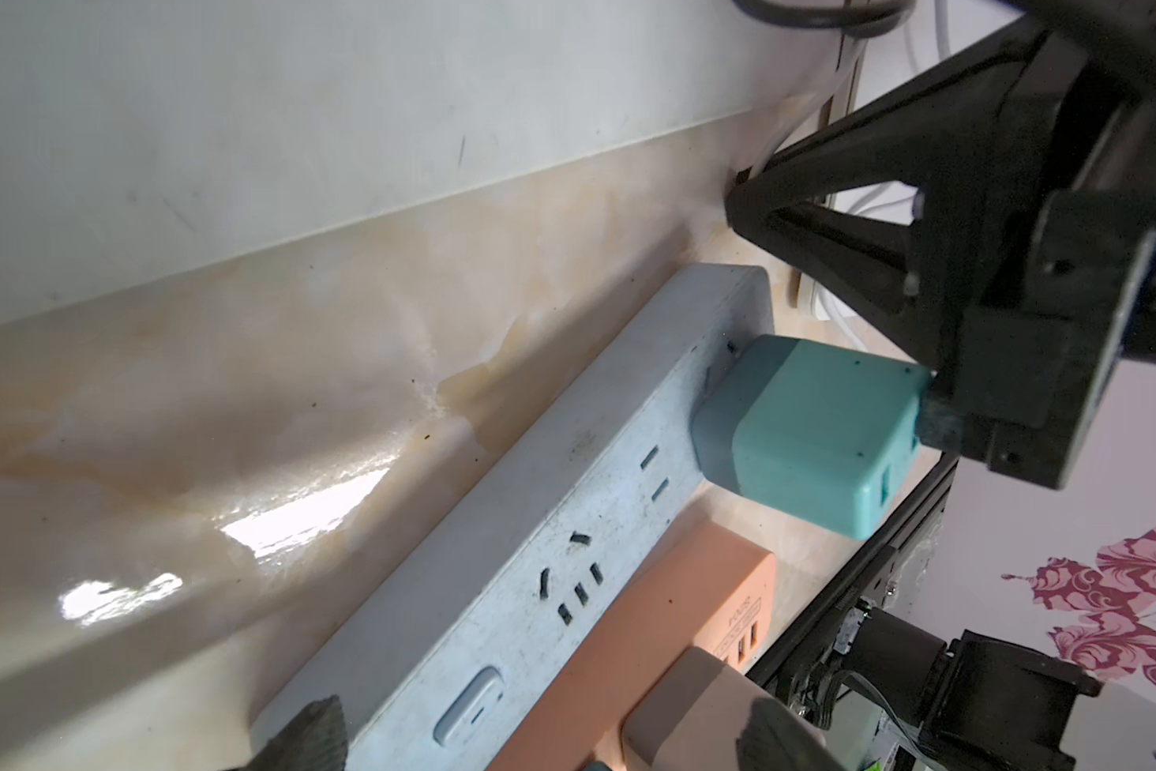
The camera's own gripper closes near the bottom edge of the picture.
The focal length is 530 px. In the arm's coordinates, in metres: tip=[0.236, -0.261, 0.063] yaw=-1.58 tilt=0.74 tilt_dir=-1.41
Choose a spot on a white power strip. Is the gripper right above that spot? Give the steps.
White power strip: at (453, 648)
Going straight down, the gripper lands at: (460, 660)
Error right in the picture ~ -0.001 m
Error up in the picture ~ 0.004 m
Picture right, in the arm's axes = (cos(yaw), sin(yaw)) = (cos(-1.58), sin(-1.58)) = (-0.009, -1.000)
Picture up, in the arm's axes = (-sin(yaw), cos(yaw)) = (1.000, -0.009)
Move = error right * picture right + error up * picture up = -0.001 * (-0.009, -1.000) + 0.004 * (1.000, -0.009) = (0.004, 0.001) m
Target = tip + move = (0.236, -0.261) + (0.004, 0.001) = (0.240, -0.260) m
Length of the move = sqrt(0.004**2 + 0.001**2) = 0.004 m
Lined up (within 0.02 m)? 0.004 < 0.02, so yes
